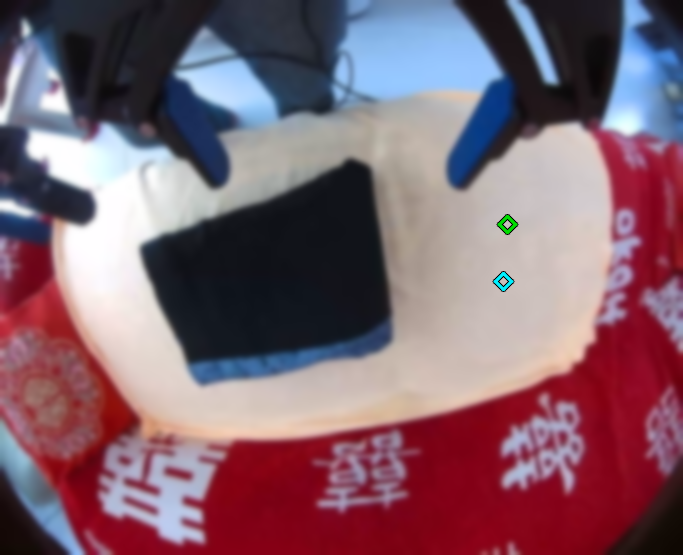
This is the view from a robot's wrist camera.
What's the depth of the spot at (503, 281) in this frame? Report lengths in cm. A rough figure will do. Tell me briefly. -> From where the picture was taken, the spot at (503, 281) is about 35 centimetres away.
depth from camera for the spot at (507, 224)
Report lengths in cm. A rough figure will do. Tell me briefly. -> In camera coordinates, the spot at (507, 224) has a depth of 33 centimetres.
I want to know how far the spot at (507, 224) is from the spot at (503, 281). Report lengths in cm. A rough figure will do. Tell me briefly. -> Between the spot at (507, 224) and the spot at (503, 281), the distance is 9 centimetres.
